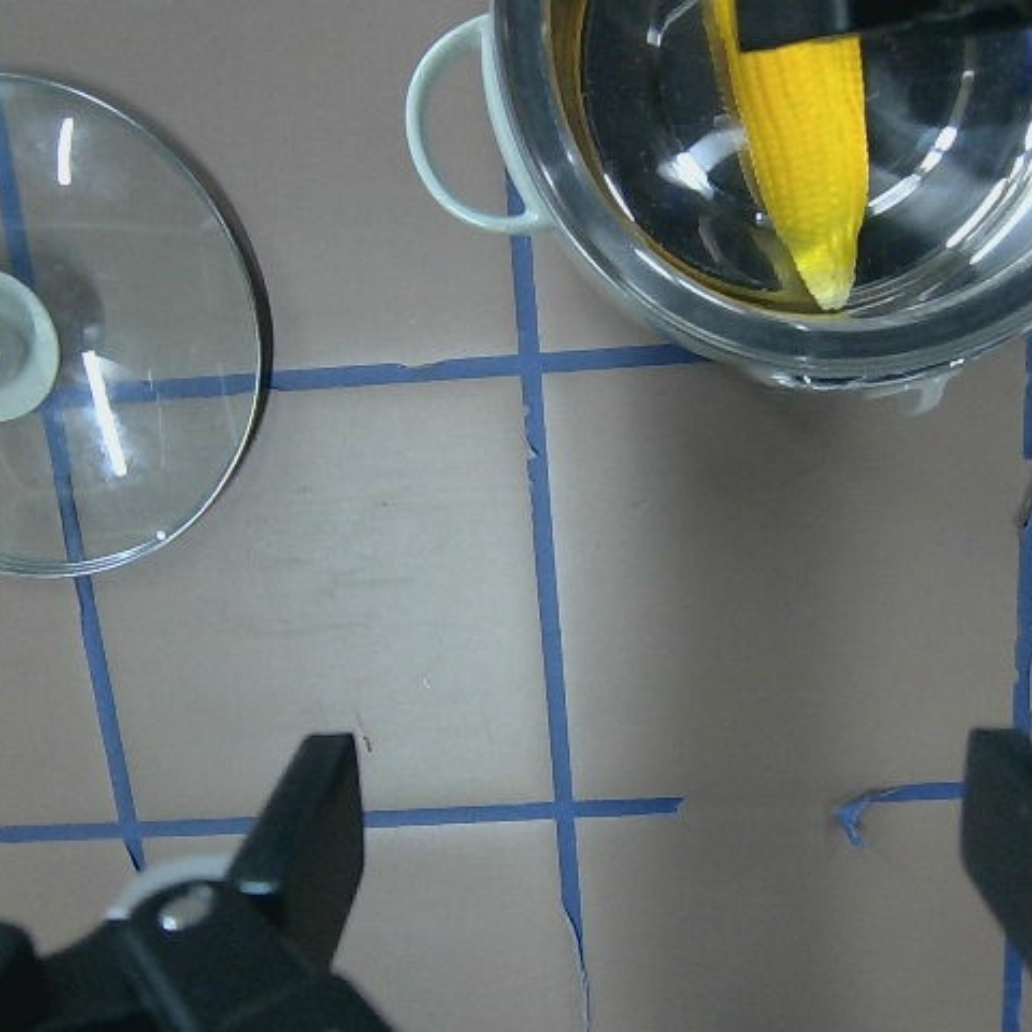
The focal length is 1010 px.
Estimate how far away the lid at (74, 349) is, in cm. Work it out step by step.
Real span ~ 23.3 cm
Endpoints: (74, 91), (74, 572)
Span in pixels = 572 - 91 = 481 px
Depth = focal length * real span / span in pixels = 1010 * 23.3 / 481 = 48.9 cm
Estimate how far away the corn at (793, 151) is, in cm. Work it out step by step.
Real span ~ 4.4 cm
Endpoints: (749, 158), (866, 140)
Span in pixels = sqrt((866 - 749)**2 + (158 - 140)**2) = 118 px
Depth = focal length * real span / span in pixels = 1010 * 4.4 / 118 = 37.7 cm
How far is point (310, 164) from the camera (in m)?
0.470
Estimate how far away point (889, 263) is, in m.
0.422
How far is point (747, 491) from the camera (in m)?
0.499
